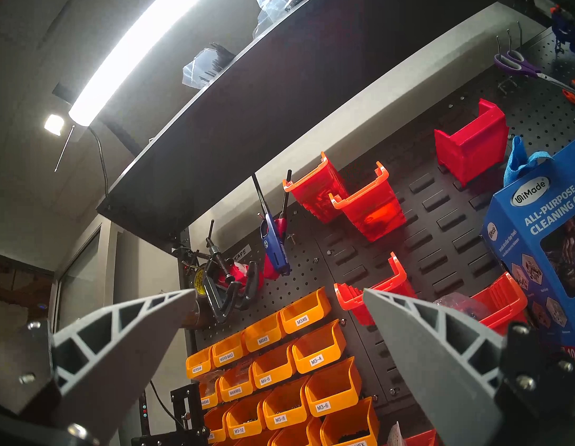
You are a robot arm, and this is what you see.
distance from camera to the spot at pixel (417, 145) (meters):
0.572
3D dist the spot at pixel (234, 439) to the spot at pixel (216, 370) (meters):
0.157
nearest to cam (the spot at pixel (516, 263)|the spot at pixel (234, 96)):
spot at pixel (516, 263)
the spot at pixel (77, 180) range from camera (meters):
1.704
